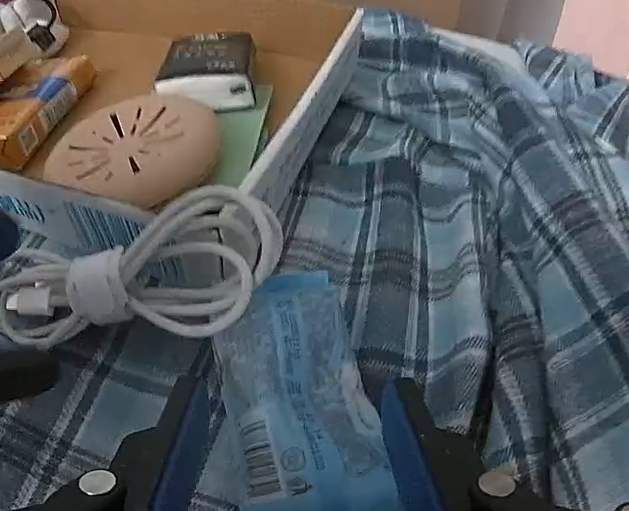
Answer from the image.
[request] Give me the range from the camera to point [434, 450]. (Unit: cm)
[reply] 8.8 centimetres
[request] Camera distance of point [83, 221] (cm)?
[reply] 16.8 centimetres
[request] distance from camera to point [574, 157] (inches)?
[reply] 7.7 inches
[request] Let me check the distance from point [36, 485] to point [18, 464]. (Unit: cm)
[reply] 1.0 centimetres
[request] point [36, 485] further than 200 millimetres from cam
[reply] no
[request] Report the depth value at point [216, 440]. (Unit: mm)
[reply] 144 millimetres
